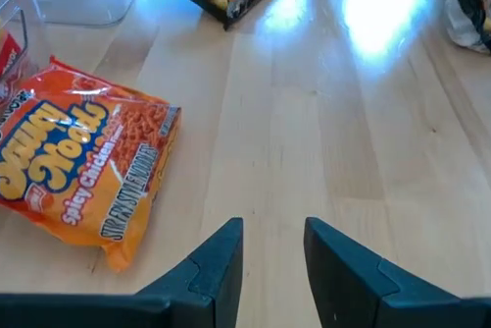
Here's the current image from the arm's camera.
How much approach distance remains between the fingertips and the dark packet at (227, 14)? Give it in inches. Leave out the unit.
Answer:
13.1
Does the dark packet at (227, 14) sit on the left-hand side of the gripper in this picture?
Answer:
yes
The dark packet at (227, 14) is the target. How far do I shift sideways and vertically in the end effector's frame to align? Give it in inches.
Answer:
1.2 to the left, 4.2 up
